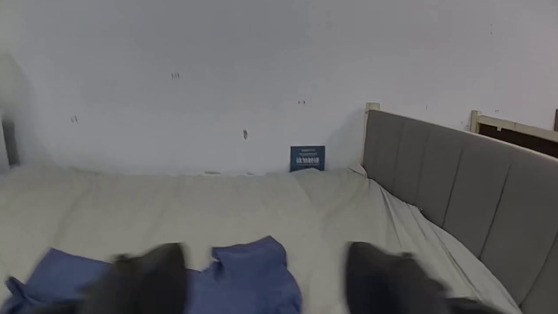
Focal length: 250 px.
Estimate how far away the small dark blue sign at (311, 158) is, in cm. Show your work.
Real span ≈ 17.4 cm
Endpoints: (290, 158), (324, 158)
Apparent span = 324 - 290 = 34 px
Depth = focal length × real span / apparent span = 250 × 17.4 / 34 = 127.9 cm
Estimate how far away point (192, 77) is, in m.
1.11
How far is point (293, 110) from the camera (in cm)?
117.4
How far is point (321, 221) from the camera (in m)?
0.69
